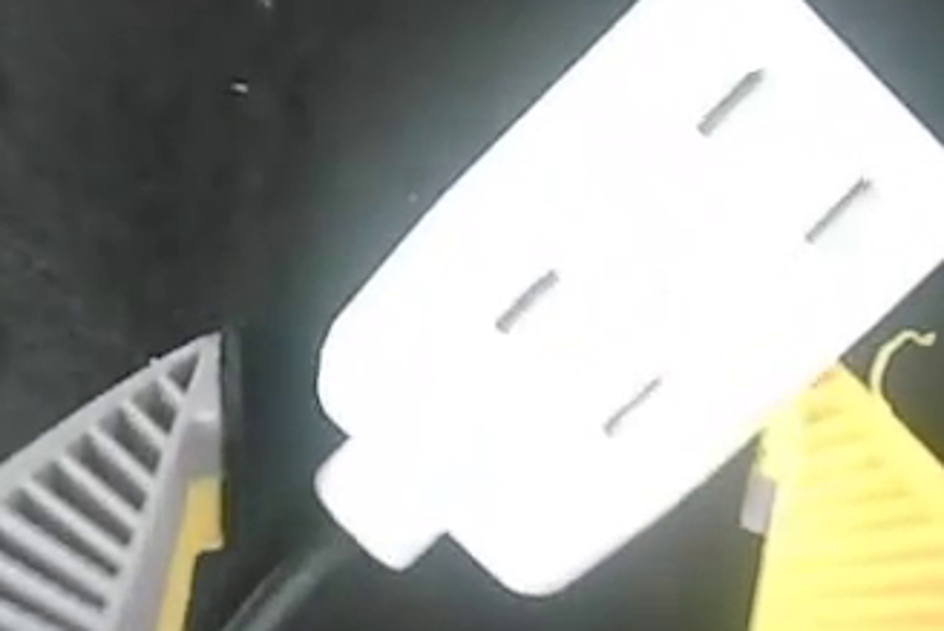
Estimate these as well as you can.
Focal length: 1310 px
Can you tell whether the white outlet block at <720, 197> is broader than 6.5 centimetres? No.
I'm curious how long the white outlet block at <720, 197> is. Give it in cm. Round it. 6 centimetres.
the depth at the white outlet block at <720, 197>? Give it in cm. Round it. 10 centimetres.
